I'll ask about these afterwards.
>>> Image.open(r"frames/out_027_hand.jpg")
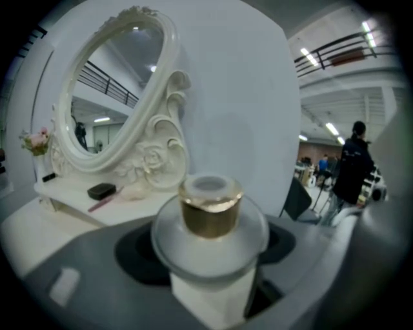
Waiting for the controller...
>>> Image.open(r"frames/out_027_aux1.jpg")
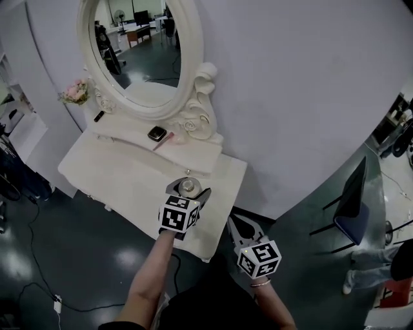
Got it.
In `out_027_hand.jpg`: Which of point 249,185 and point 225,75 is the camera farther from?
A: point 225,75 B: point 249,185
B

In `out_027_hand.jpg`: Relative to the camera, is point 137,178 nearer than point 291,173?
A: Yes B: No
A

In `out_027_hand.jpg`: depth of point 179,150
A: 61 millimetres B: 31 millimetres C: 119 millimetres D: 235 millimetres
D

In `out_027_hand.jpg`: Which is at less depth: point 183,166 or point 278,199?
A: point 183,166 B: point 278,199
A

